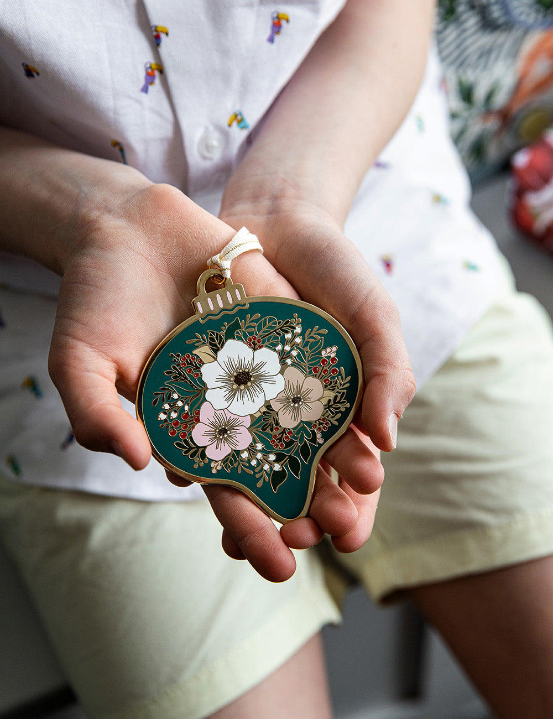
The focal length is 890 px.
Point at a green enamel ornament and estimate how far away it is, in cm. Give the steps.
Pixel: (251, 394)
Edges: (218, 271), (272, 517)
Size in pixels = sqrt((272 - 218)**2 + (517 - 271)**2) = 252 px
Real size ~ 9.2 cm
Distance = focal length * real size / size in pixels = 890 * 9.2 / 252 = 32.5 cm
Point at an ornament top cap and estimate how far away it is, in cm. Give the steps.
Pixel: (217, 296)
Edges: (192, 303), (243, 288)
Size in pixels = sqrt((243 - 192)**2 + (303 - 288)**2) = 53 px
Real size ~ 2.0 cm
Distance = focal length * real size / size in pixels = 890 * 2.0 / 53 = 33.6 cm
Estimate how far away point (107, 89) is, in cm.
35.4
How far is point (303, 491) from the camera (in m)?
0.315
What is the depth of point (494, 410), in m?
0.403
